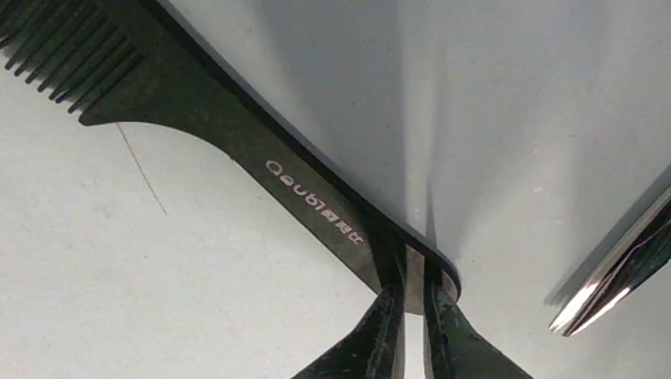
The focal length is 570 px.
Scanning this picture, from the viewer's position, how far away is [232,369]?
187 millimetres

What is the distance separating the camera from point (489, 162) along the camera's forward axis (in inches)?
4.68

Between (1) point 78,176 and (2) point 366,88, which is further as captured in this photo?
(1) point 78,176

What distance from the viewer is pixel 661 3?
0.302 ft

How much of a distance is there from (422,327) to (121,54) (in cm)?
10.3

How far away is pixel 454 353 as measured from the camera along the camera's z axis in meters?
0.093

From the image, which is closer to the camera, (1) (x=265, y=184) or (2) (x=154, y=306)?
(1) (x=265, y=184)

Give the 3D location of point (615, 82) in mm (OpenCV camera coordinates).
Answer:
(53, -20, 103)

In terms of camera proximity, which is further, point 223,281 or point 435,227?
point 223,281

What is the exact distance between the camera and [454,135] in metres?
0.116

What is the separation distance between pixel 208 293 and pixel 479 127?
8.9cm

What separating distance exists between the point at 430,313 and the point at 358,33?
2.35 inches

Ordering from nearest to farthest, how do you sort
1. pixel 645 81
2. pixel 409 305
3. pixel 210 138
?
pixel 645 81, pixel 210 138, pixel 409 305

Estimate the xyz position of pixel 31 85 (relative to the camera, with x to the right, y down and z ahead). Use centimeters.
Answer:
(-5.8, -2.0, 12.1)

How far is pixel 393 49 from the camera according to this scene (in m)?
0.105

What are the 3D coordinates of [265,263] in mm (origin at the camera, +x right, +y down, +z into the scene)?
(-17, 19, 150)

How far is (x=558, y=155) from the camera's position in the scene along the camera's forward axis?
0.378 ft

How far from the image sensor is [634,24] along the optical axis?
95 millimetres

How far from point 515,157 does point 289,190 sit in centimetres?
5.0

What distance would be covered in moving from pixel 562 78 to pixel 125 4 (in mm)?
78

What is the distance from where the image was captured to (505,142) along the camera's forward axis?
115mm

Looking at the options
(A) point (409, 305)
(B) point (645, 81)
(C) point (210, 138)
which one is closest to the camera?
(B) point (645, 81)

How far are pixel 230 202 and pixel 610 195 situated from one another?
0.087 m
